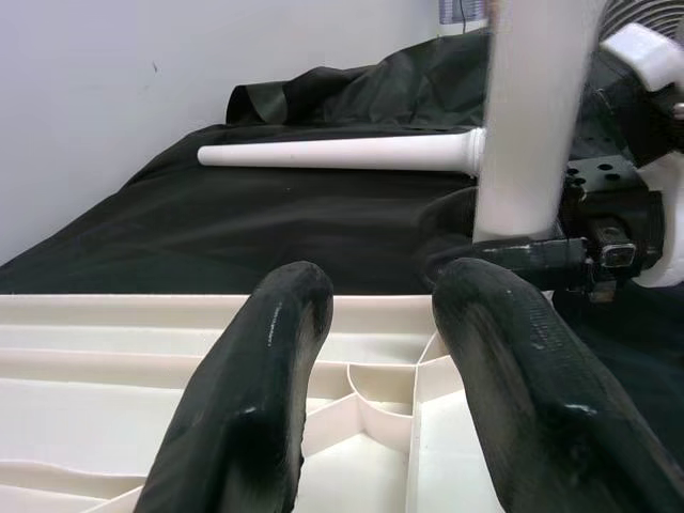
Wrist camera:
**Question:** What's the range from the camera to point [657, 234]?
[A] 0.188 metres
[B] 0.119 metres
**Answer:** A

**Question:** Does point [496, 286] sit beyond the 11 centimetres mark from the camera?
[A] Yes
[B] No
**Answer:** B

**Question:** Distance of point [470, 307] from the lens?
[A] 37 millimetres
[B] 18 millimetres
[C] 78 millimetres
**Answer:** C

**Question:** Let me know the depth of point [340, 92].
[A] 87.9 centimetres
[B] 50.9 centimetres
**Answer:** A

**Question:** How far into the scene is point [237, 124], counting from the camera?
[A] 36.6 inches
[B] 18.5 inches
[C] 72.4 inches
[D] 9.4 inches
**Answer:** A

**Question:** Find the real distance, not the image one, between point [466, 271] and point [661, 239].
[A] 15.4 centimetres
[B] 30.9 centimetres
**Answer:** A

